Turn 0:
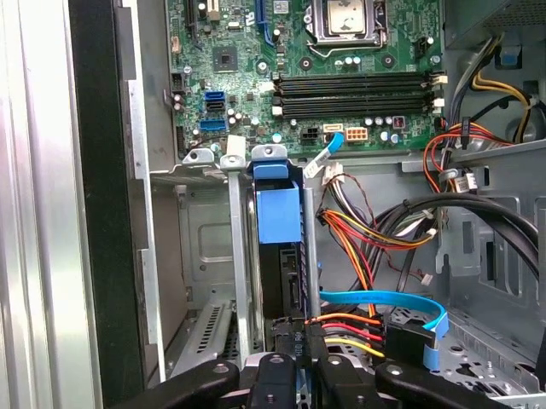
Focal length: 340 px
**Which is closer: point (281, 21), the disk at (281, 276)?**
the disk at (281, 276)

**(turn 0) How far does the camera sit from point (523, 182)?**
about 8.7 in

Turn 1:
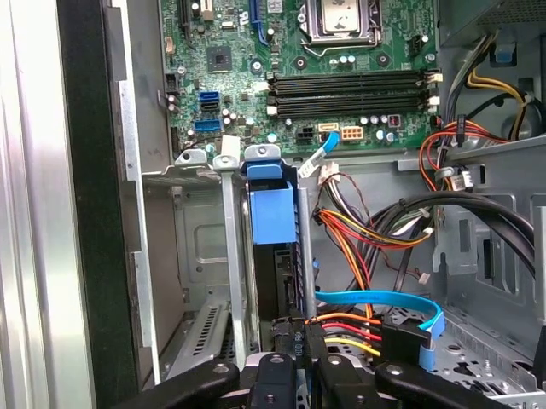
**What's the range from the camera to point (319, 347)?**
about 5.0 in

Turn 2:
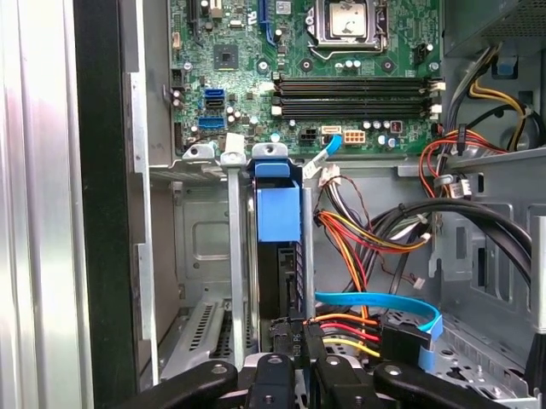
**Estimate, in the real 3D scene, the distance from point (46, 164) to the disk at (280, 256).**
about 10.4 in

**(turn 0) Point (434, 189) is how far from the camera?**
about 11.8 in

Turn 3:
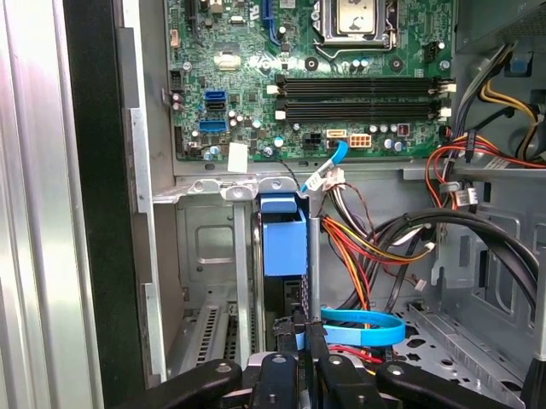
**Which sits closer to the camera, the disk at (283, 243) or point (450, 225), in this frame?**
the disk at (283, 243)

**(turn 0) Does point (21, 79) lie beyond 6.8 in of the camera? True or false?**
true

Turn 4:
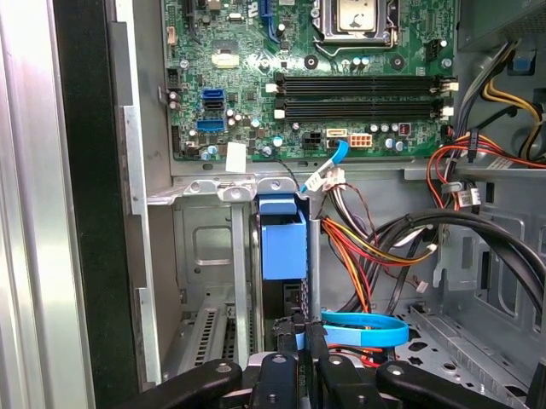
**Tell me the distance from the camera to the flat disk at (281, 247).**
about 6.3 in

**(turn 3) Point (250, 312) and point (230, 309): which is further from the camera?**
point (230, 309)

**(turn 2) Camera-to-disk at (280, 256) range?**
about 6.8 in

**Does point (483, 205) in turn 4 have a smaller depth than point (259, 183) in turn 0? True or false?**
false

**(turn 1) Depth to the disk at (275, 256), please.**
about 6.7 in

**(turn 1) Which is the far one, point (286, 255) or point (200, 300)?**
point (200, 300)

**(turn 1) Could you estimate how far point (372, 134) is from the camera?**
about 12.1 in

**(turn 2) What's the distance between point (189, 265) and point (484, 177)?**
about 10.3 in

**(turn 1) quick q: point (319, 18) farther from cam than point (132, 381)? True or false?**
true

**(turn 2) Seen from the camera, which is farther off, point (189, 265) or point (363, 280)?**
point (189, 265)

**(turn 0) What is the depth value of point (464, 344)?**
about 9.4 in

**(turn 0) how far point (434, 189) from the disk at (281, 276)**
about 7.7 in

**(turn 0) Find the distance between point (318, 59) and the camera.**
about 12.0 in

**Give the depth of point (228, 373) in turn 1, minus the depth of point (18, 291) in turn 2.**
-8.2 in

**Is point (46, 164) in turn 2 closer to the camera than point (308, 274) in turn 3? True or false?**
false

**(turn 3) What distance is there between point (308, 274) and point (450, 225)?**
about 6.3 in

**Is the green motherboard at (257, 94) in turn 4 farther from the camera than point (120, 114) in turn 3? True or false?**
true

